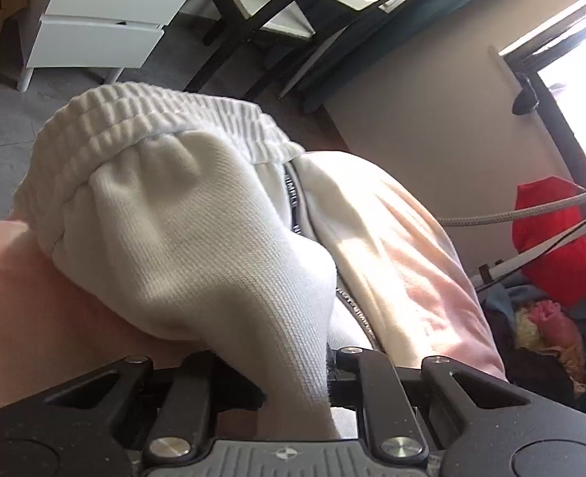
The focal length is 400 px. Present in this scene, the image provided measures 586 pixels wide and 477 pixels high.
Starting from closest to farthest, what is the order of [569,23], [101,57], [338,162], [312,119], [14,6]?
[338,162], [14,6], [101,57], [569,23], [312,119]

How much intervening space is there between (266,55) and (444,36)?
81.2cm

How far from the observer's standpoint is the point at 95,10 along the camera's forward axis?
0.727 meters

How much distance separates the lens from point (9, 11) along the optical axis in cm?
64.9

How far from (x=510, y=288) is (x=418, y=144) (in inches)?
27.06

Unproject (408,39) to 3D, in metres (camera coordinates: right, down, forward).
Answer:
(0.475, -0.813, 1.429)

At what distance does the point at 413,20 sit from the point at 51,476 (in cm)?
169.6

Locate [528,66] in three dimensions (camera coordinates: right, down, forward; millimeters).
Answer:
(966, -700, 1298)

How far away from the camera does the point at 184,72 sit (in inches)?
52.18

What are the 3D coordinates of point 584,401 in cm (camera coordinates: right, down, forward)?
(116.1, 64.7, 115.8)

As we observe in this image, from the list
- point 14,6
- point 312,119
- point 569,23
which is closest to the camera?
point 14,6

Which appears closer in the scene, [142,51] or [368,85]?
[142,51]

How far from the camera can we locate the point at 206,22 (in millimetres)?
1471

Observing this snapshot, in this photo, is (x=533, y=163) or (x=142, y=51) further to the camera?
(x=533, y=163)

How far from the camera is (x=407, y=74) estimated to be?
1515 mm

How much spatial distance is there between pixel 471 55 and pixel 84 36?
53.90 inches

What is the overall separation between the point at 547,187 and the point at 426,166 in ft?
1.913

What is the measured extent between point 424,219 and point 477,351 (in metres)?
0.185

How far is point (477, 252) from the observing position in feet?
4.758

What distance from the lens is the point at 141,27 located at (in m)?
0.866

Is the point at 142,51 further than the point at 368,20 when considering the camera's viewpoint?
No

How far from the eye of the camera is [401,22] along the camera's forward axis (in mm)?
1400

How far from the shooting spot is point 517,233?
1.094m
